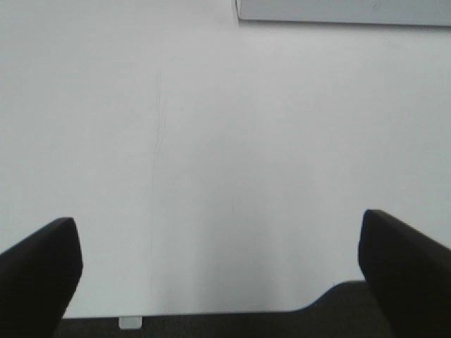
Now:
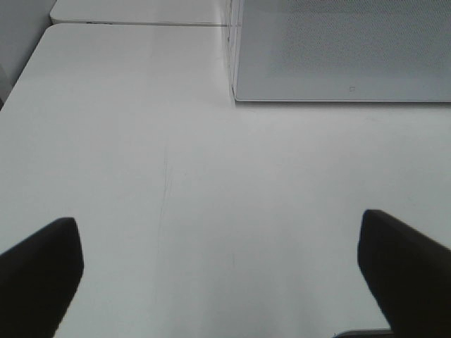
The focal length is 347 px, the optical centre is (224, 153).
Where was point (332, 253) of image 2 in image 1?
[336, 200]
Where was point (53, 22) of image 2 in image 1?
out of view
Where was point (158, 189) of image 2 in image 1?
[150, 124]
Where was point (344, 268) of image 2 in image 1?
[348, 216]
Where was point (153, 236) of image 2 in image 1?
[145, 177]
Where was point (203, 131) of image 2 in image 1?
[200, 55]
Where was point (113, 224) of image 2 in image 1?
[101, 162]
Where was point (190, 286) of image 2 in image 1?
[185, 231]
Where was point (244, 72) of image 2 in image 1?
out of view
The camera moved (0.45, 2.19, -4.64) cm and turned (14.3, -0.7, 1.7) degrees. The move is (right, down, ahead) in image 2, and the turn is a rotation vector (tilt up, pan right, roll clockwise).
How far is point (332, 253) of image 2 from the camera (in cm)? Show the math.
Match in image 1: (336, 200)
Lens distortion: small
Without the rotation = (336, 200) rotated by (-14.3, 0.7, -1.7) degrees = (351, 290)
Disparity in y = 290 − 253 = 37 px
Pixels from centre = 290 − 153 = 137 px
Depth = (focal length × move down − pixels from centre × move ahead) ÷ disparity = (347 × 2.19 − 137 × (-4.64)) ÷ 37 = (759.93 − (-635.68)) ÷ 37 = 1395.61 ÷ 37 = 37.7 cm
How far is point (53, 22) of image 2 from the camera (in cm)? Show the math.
Match in image 1: out of view, so can't triangulate
Estimated depth ≈ 70.0 cm
